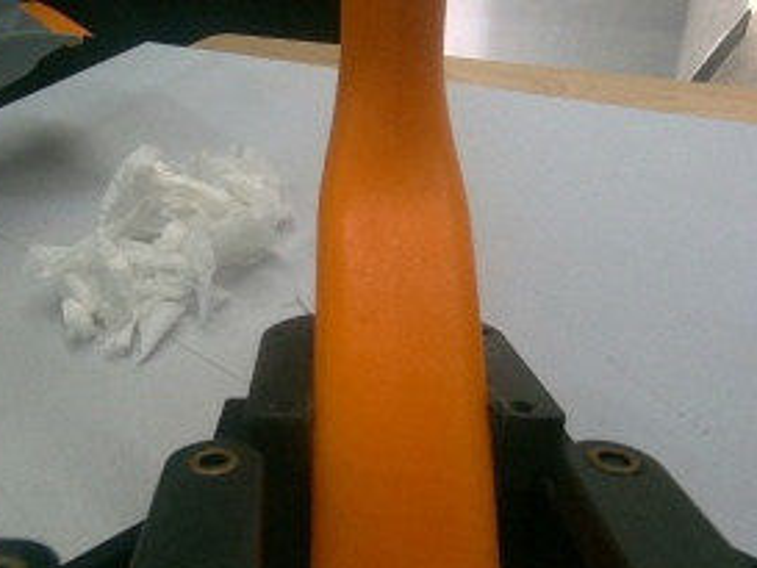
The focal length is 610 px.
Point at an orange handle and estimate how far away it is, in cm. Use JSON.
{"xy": [403, 505], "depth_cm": 7.0}
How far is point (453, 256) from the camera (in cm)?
8.1
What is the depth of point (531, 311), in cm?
25.5
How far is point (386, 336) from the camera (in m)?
0.078
